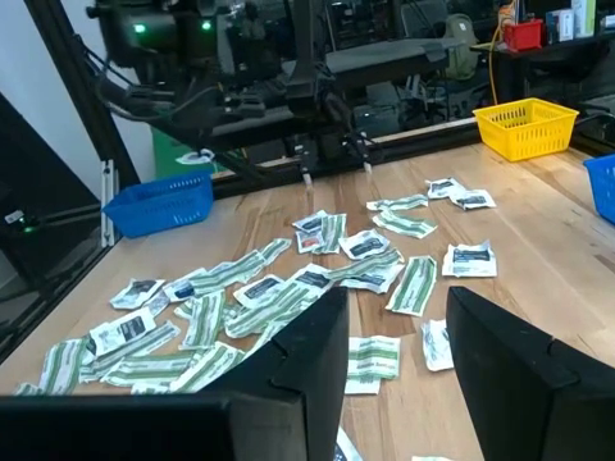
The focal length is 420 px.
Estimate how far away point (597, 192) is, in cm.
42.0
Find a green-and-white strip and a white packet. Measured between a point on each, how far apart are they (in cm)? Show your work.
Green-and-white strip: pixel (411, 293), depth ≈ 37.9 cm
White packet: pixel (468, 258), depth ≈ 41.3 cm
Difference in the image plane ≈ 6.7 cm
Depth difference = 41.3 - 37.9 = 3.4 cm
Distance = √(difference in the image plane² + depth difference²) = √(6.7² + 3.4²) = 7.5 cm
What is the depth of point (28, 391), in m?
0.35
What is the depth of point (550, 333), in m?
0.30
